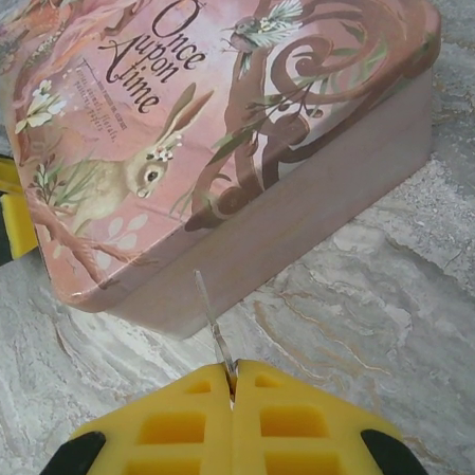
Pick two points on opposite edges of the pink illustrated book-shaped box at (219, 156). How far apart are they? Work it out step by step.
True size ≈ 20.6 cm
Edges: (14, 156), (427, 156)
Size in the image = 427 - 14 = 413 px
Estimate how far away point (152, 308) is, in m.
0.182
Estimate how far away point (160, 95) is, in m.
0.182
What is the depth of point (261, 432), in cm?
7.0
